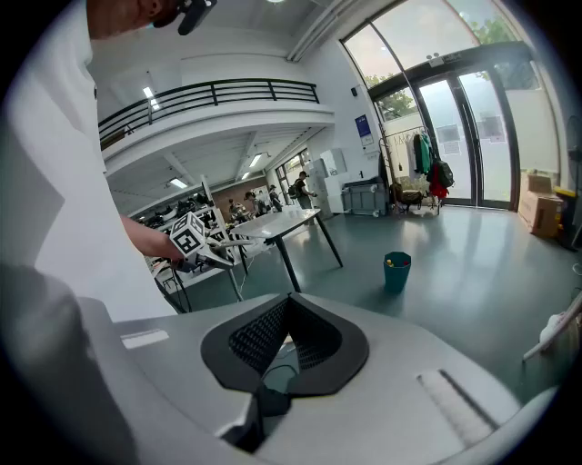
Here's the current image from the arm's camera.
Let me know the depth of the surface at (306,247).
About 7.3 ft.
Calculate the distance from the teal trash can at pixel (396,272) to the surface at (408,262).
About 0.5 ft.
